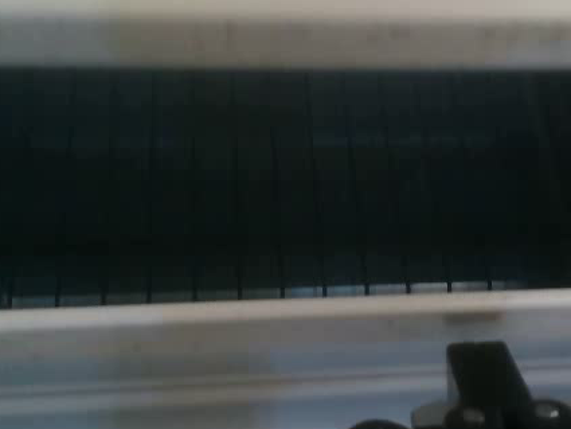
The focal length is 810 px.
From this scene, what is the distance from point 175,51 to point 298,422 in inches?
11.07

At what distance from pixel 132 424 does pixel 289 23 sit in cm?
29.2

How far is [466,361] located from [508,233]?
1.015 ft

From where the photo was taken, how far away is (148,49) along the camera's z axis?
19.1 centimetres

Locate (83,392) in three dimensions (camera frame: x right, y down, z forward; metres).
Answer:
(-0.102, 0.091, 0.418)

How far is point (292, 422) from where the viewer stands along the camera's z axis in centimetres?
42.9

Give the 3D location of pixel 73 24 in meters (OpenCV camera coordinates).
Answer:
(-0.046, -0.041, 0.185)

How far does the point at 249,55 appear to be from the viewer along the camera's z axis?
19.4 centimetres

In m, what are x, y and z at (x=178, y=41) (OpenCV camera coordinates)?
(-0.024, -0.039, 0.190)

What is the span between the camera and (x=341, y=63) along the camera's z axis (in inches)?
7.80

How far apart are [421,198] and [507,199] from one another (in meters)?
0.05

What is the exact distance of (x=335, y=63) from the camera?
0.20 meters

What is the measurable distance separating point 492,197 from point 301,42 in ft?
0.97

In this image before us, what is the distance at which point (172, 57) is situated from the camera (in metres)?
0.19

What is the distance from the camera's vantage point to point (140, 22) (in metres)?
0.18

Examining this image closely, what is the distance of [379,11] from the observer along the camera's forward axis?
187mm

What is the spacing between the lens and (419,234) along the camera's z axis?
455 mm
